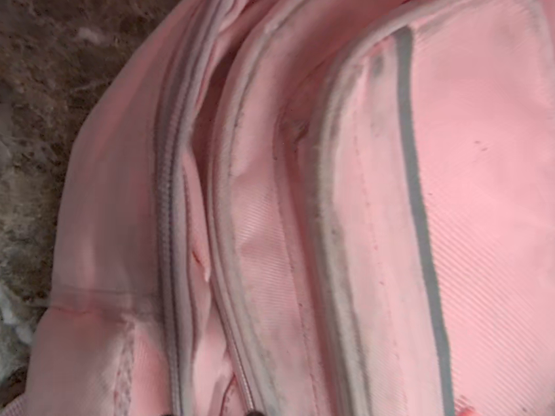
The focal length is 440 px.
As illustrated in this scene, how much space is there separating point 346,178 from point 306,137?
18 millimetres

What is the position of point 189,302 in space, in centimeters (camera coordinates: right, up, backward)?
(-2.6, -2.5, -12.4)

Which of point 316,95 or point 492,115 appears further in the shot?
point 492,115

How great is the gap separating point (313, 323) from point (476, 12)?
12.3 cm

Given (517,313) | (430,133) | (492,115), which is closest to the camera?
(430,133)

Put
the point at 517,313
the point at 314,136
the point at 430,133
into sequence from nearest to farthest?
the point at 314,136
the point at 430,133
the point at 517,313

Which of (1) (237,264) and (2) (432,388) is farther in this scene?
(2) (432,388)

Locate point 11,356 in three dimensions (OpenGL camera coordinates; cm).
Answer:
(-9.6, -5.0, -14.7)

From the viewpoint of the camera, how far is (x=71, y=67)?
0.488 feet

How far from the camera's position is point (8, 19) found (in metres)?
0.134

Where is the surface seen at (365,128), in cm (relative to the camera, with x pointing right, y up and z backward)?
(2.7, 2.5, -14.9)

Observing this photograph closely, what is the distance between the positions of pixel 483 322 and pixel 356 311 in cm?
9.0

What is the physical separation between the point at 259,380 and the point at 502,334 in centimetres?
13.6

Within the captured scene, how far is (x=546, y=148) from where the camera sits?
21.9cm

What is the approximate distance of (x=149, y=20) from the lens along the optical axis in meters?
0.165

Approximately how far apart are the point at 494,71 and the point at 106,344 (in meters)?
0.173

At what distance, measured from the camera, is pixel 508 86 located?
196mm

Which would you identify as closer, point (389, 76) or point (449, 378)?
point (389, 76)

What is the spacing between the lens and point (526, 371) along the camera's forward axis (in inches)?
9.77

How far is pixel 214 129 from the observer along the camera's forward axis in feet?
0.449

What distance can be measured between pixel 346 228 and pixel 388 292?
1.33 inches

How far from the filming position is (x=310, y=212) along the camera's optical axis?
0.469 feet

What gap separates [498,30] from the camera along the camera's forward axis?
185 millimetres
